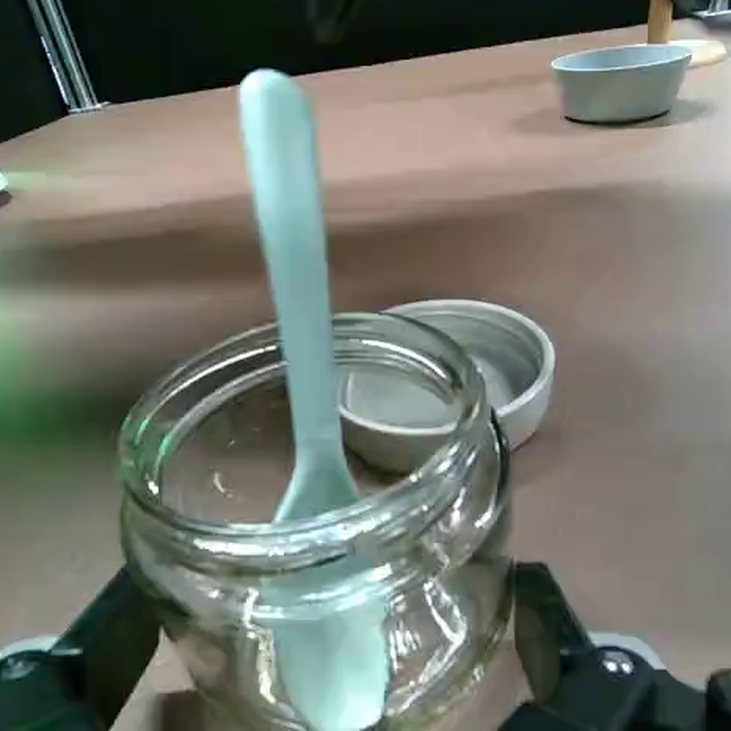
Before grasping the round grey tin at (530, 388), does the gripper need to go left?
no
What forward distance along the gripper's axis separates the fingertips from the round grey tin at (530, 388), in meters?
approx. 0.045 meters
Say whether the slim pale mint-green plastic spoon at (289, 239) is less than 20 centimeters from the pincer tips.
yes
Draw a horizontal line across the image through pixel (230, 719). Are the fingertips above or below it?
above
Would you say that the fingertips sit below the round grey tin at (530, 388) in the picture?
yes
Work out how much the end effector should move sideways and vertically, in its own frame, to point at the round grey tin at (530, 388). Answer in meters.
right: 0.059 meters / up: 0.040 meters
